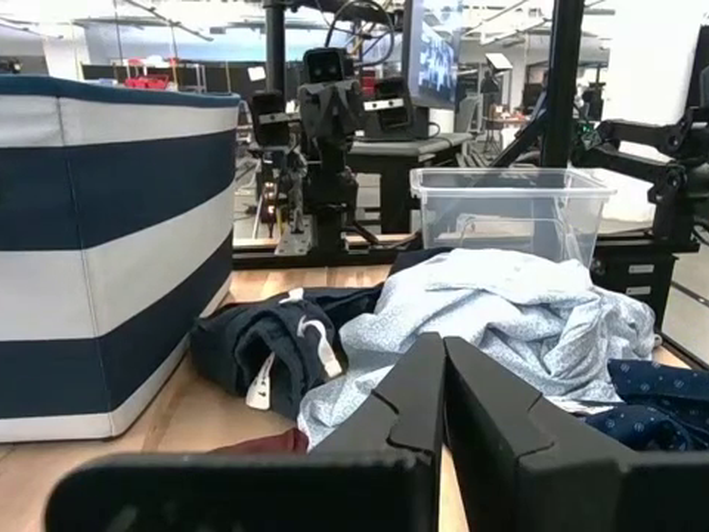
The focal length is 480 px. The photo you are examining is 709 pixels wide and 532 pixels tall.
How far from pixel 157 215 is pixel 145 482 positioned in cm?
44.1

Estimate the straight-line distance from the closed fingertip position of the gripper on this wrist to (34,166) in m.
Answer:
0.336

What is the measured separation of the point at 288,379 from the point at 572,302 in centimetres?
26.7

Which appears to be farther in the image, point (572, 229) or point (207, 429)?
point (572, 229)

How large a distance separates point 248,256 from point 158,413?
43.9 centimetres

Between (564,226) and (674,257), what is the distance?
1.655 feet

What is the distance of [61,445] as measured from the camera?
1.435 feet

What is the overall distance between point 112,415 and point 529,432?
0.451m

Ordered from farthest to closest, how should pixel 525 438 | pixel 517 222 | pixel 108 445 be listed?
pixel 517 222 → pixel 108 445 → pixel 525 438

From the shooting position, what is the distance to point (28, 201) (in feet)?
1.134

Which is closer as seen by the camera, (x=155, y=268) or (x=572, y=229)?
(x=155, y=268)

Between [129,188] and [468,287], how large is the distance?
30.6 centimetres

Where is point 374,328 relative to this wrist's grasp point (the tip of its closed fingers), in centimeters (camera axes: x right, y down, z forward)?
(0.0, 4.0, 35.0)

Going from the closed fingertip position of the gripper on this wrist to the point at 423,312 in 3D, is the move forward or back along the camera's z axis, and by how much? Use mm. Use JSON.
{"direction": "forward", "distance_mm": 336}

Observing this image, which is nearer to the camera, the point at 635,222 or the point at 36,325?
the point at 36,325

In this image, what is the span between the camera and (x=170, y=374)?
0.528 meters

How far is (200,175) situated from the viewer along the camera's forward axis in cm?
52.2

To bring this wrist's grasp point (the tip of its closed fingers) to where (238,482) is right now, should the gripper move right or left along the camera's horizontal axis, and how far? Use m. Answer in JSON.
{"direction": "left", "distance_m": 0.029}

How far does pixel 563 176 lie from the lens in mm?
809

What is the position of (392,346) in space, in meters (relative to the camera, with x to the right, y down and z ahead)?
(0.036, 0.074, 0.438)

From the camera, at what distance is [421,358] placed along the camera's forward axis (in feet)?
0.298

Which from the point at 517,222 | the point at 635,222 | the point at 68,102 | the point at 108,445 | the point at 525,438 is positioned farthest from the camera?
the point at 635,222

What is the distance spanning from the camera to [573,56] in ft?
2.572

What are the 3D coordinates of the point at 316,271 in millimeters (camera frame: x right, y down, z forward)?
(-64, 9, 861)

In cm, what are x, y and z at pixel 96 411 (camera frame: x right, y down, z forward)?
(-21.9, 12.5, 42.7)

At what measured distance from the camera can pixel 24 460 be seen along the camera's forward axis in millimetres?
420

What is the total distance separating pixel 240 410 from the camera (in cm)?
47.1
